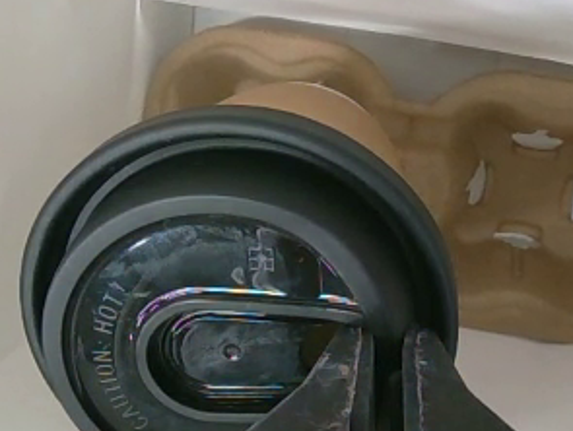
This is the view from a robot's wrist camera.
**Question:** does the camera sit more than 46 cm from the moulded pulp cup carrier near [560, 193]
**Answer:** nope

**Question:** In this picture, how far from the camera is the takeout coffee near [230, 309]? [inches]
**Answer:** 5.6 in or so.

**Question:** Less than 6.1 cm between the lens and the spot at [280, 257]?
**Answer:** nope

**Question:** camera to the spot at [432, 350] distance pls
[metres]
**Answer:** It's 0.122 m away.

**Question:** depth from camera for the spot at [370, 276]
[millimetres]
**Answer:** Close to 136 mm.

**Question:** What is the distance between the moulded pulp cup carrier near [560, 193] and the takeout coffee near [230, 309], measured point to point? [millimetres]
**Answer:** Looks like 230 mm.

